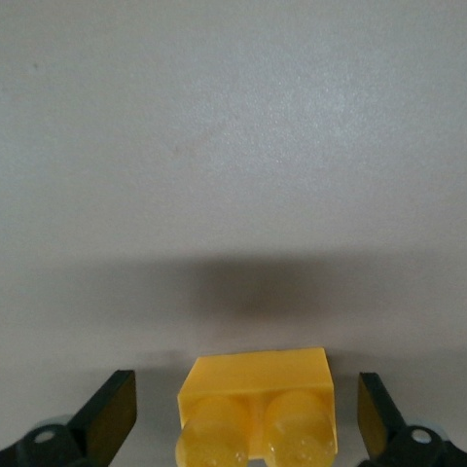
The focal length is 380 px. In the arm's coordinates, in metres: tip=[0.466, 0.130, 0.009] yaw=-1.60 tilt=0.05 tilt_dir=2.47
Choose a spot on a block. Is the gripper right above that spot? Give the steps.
Block: at (255, 408)
Where the gripper would land: (248, 380)
Error right in the picture ≈ 0.004 m
Error up in the picture ≈ -0.001 m
Picture right, in the arm's axes = (cos(yaw), sin(yaw)) = (cos(-1.60), sin(-1.60)) = (-0.029, -1.000)
Picture up, in the arm's axes = (-sin(yaw), cos(yaw)) = (1.000, -0.029)
Move = error right × picture right + error up × picture up = 0.004 × (-0.029, -1.000) + (-0.001) × (1.000, -0.029) = (-0.001, -0.004) m
Target = tip + move = (0.466, 0.130) + (-0.001, -0.004) = (0.465, 0.126) m
Distance to move = √((-0.001)² + (-0.004)²) = 0.004 m
Lined up (within 0.02 m)? 0.004 < 0.02, so yes
